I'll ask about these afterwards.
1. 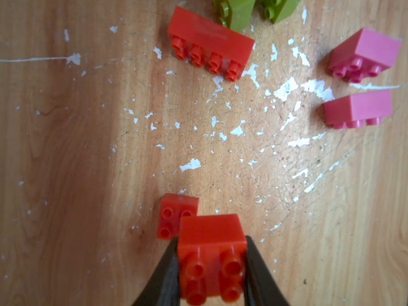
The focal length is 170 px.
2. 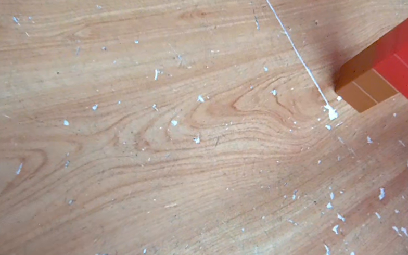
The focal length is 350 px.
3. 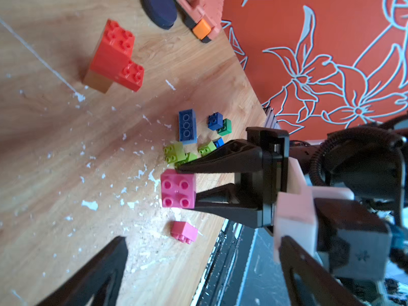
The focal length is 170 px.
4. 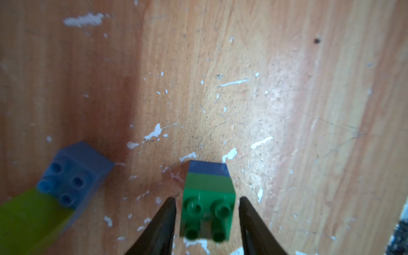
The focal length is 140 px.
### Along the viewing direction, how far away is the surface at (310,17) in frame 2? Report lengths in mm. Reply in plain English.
Looks like 322 mm.

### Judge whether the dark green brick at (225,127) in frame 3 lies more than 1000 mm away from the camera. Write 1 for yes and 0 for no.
0

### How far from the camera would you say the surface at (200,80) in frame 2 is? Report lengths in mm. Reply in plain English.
Roughly 245 mm.

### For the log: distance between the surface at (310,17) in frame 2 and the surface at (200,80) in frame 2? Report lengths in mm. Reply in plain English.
The distance is about 136 mm.

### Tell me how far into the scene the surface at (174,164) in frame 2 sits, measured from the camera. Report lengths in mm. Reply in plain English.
Maybe 215 mm.

